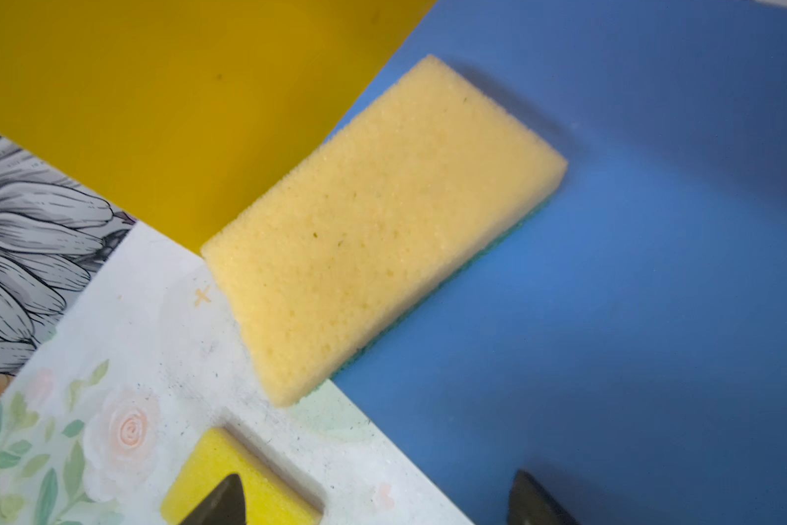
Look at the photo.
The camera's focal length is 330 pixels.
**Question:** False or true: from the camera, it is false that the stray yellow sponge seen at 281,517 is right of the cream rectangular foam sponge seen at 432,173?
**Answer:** true

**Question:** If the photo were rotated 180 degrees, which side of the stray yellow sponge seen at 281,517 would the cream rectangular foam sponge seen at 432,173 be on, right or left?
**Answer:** left

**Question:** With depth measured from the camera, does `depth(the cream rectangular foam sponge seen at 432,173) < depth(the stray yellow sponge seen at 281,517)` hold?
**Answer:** yes

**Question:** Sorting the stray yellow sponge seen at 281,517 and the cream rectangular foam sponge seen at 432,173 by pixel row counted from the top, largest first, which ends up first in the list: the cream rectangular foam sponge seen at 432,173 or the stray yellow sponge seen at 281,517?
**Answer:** the stray yellow sponge

